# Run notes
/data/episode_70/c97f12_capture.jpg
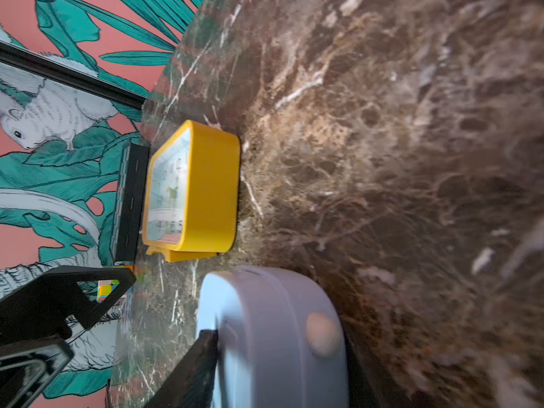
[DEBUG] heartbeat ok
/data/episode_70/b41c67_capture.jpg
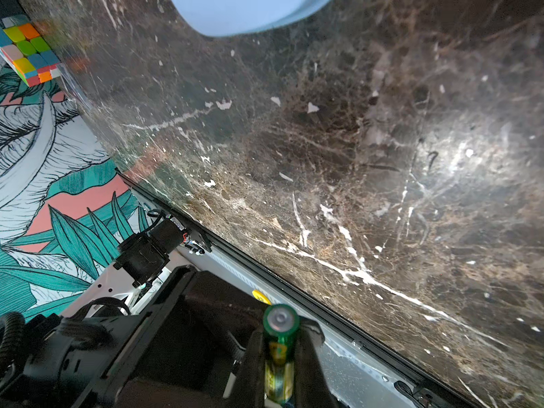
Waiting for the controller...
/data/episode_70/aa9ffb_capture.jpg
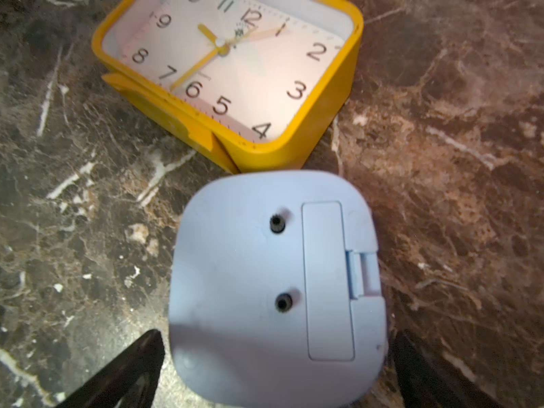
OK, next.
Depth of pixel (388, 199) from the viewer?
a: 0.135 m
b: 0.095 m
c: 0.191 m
a

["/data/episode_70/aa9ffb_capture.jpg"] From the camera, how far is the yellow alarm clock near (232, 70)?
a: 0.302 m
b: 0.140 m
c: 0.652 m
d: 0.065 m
b

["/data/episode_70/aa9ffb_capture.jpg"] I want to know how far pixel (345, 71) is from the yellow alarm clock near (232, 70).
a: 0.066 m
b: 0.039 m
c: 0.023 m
a

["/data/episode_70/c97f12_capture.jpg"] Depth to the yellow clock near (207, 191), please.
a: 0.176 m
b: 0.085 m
a

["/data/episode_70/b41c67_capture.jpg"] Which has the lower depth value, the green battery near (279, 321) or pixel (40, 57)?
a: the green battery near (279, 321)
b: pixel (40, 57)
a

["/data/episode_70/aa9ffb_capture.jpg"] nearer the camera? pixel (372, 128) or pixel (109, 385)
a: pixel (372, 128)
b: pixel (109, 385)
b

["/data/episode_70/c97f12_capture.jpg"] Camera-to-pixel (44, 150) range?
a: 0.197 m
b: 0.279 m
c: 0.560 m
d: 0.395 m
c

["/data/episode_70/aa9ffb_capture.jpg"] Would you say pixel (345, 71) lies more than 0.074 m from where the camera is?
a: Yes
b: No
a

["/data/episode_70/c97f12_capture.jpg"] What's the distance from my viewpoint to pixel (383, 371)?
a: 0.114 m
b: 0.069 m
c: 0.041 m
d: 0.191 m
b

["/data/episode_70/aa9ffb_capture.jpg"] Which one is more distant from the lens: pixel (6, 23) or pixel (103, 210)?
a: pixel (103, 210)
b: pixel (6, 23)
b

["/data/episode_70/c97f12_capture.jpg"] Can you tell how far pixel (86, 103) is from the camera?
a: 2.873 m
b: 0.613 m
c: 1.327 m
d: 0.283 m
b

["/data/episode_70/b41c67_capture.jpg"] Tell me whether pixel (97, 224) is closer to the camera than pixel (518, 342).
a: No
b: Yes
a

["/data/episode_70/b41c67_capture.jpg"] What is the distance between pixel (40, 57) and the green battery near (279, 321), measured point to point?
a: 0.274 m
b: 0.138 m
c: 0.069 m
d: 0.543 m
d

